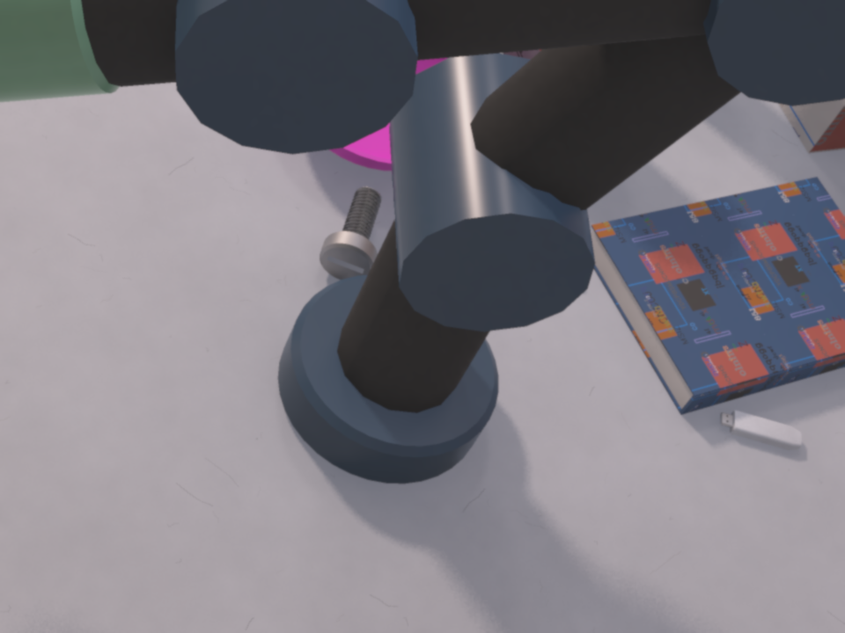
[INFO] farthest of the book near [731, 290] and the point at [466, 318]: book near [731, 290]
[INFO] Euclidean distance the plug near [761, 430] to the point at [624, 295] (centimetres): 10.9
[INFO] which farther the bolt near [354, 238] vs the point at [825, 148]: point at [825, 148]
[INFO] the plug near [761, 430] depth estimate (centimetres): 93.5
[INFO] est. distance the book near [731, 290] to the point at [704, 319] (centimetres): 3.3
